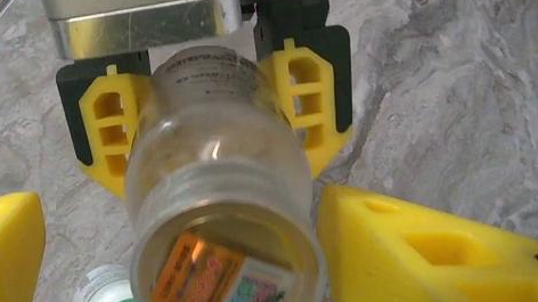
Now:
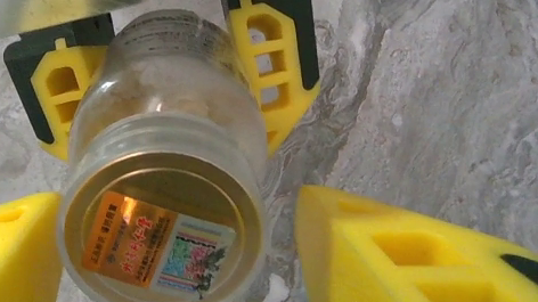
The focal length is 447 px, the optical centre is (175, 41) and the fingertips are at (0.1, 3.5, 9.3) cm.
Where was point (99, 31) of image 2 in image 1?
[141, 61]
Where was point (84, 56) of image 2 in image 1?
[132, 83]
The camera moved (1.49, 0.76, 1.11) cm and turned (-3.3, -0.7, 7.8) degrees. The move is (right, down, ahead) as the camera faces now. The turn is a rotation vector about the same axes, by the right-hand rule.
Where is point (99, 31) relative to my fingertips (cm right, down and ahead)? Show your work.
Same point in image 1: (141, 61)
Lens distortion: small
With the camera's turn undone = (141, 61) rotated by (3.3, 0.7, -7.8) degrees = (148, 39)
Disparity in x = 148 - 99 = 49 px
Pixels from centre = 148 - 175 = -27 px
Depth = (focal length * move right - pixels from centre * move ahead) / disparity = (447 * 1.49 - (-27) * 1.11) / 49 = (666.03 - (-29.97)) / 49 = 696 / 49 = 14.2 cm
Right of the camera = (x - centre x) * depth / focal length = (99 - 175) * 14.2 / 447 = -2.4 cm
Down from the camera = (y - centre y) * depth / focal length = (31 - 41) * 14.2 / 447 = -0.3 cm
Offset = (right, down, depth) - fingertips = (-2.4, -0.3, 14.2) - (0.1, 3.5, 9.3) = (-2.5, -3.8, 4.9) cm
Is that point where the fingertips would close? no
